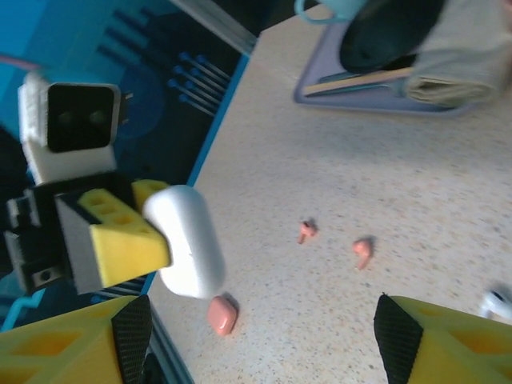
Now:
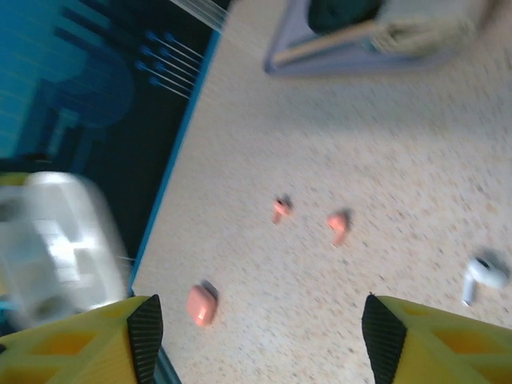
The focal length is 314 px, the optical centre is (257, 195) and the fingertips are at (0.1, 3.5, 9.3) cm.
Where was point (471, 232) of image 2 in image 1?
[487, 267]
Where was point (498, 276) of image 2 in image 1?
[511, 308]
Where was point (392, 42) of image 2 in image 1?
[420, 91]
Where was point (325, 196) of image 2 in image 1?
[350, 223]
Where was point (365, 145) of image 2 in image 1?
[390, 179]
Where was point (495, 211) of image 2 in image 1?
[510, 251]
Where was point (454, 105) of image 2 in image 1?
[475, 152]
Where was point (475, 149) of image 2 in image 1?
[493, 194]
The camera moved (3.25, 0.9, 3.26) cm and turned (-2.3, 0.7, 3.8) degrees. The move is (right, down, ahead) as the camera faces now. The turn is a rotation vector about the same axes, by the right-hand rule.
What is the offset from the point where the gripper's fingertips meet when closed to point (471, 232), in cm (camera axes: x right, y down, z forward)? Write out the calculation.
In image 1: (487, 267)
Lens distortion: small, but the shift is too small to rely on once the turn is undone
Estimated depth ~ 21.6 cm
Right of the camera ~ 14.9 cm
Down from the camera ~ 2.6 cm
Offset = (right, down, depth) - fingertips = (14.9, 2.6, 21.6) - (0.1, 3.5, 9.3) = (14.8, -0.9, 12.3) cm
Between the fingers? no
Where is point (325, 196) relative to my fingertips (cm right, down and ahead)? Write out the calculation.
In image 1: (350, 223)
Lens distortion: small
Without the rotation = (350, 223) rotated by (2.3, -0.7, -3.8) degrees = (347, 204)
Shift in x = 347 - 325 = 22 px
Pixels from centre = 347 - 257 = 90 px
Depth = (focal length * move right - pixels from centre * move ahead) / shift = (314 * 3.25 - 90 * 3.26) / 22 = (1020.5 - 293.4) / 22 = 727.1 / 22 = 33.1 cm
Right of the camera = (x - centre x) * depth / focal length = (325 - 257) * 33.1 / 314 = 7.2 cm
Down from the camera = (y - centre y) * depth / focal length = (196 - 195) * 33.1 / 314 = 0.1 cm
Offset = (right, down, depth) - fingertips = (7.2, 0.1, 33.1) - (0.1, 3.5, 9.3) = (7.1, -3.4, 23.8) cm
Between the fingers? no
